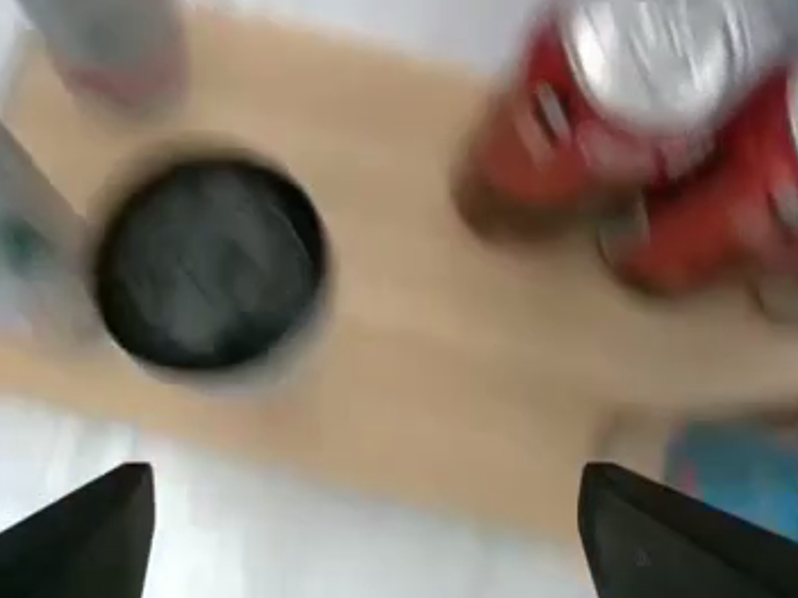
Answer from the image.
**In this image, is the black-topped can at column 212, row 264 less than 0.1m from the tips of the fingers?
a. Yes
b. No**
a

